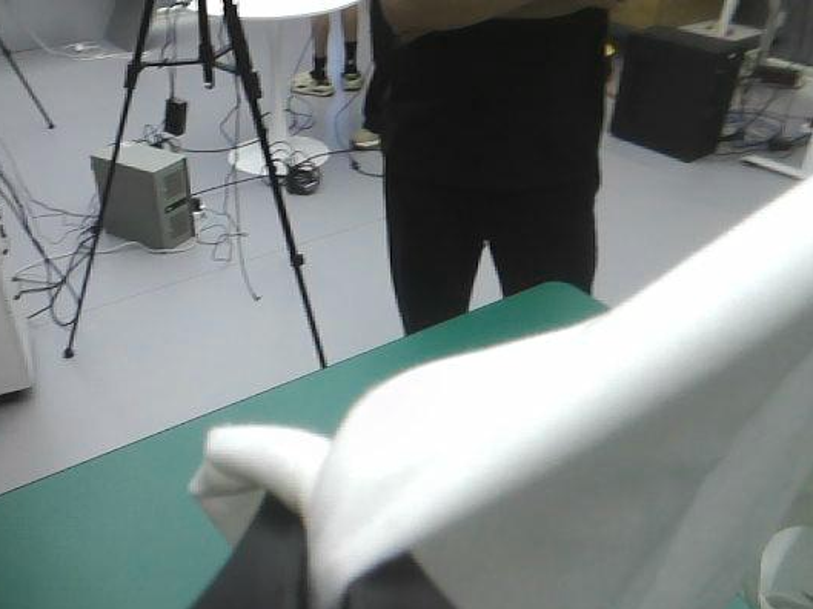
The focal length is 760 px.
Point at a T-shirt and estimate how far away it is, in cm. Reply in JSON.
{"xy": [497, 100], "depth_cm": 120.1}
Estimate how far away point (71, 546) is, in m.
0.74
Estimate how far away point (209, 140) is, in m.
3.65
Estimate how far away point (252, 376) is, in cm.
222.4
